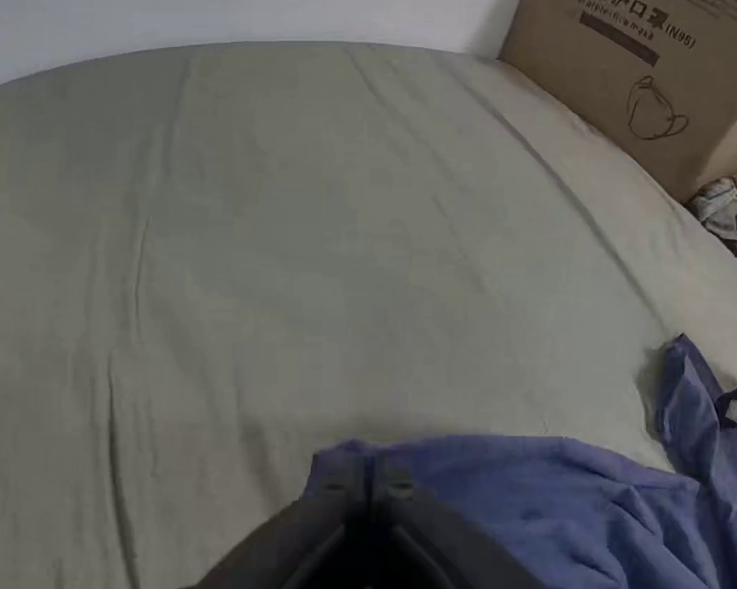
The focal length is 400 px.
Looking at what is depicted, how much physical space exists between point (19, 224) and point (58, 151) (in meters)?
0.120

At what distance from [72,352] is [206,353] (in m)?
0.093

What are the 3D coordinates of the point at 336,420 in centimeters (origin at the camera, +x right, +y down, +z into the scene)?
(-1.9, 7.5, 23.1)

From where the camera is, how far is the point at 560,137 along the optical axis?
62.4cm

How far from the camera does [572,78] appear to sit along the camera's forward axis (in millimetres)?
761

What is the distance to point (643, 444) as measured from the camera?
26.1 cm

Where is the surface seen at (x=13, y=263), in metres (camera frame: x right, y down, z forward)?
(-0.285, -0.026, 0.241)

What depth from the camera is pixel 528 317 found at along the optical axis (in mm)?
320

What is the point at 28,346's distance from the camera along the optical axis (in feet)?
0.676

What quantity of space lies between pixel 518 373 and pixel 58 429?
0.308 meters

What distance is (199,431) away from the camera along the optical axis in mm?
207

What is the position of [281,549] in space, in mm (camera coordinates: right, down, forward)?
(-17, 50, 68)

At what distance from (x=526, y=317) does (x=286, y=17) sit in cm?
68.3

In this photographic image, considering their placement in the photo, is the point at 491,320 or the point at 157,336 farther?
the point at 491,320

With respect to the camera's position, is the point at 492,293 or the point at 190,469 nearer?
the point at 190,469

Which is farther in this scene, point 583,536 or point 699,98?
point 699,98

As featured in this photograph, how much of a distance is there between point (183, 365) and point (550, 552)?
25.0 centimetres

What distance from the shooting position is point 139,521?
167 mm

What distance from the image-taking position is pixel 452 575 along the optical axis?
0.201 ft

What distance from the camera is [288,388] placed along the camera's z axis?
23.7 cm

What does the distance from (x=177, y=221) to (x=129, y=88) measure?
314 millimetres

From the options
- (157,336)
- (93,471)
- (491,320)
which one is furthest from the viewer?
(491,320)

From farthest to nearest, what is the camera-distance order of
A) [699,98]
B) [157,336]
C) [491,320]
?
[699,98] > [491,320] > [157,336]
